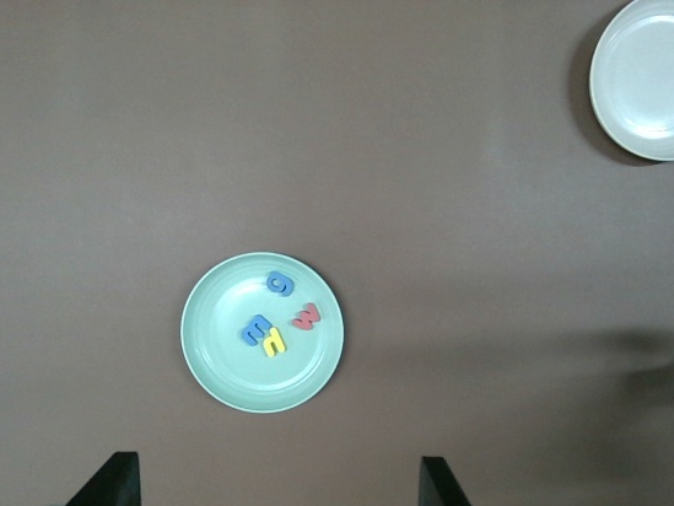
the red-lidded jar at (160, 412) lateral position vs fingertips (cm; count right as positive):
no red-lidded jar in view
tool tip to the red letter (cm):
43.8
